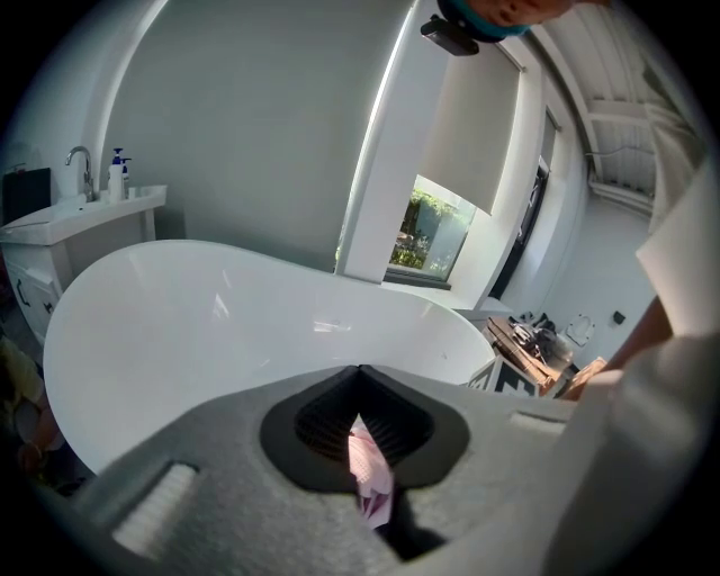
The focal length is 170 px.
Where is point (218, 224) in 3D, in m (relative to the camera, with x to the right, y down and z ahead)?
(-0.650, -0.277, 0.627)

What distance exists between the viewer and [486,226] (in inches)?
41.66

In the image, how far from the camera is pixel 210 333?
479 millimetres

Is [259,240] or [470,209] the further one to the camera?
[470,209]

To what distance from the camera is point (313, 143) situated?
0.590 meters

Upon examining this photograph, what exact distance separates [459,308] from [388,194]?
91.2 centimetres

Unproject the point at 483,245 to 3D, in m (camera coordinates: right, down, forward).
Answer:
(0.924, -0.289, 1.092)

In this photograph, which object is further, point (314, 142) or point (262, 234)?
point (262, 234)

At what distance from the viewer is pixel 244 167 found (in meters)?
0.554

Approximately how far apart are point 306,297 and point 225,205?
563 millimetres

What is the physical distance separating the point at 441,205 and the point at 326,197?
86.7 cm

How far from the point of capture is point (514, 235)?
0.898 m

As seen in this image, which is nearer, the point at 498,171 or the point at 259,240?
the point at 259,240

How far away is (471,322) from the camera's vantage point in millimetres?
1210

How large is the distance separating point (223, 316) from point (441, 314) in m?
0.955

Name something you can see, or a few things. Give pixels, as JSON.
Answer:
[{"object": "white counter", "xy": [84, 215]}, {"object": "window", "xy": [433, 231]}, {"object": "tap", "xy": [89, 187]}]

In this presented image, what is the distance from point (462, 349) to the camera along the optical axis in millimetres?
680

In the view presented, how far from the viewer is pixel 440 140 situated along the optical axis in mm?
699
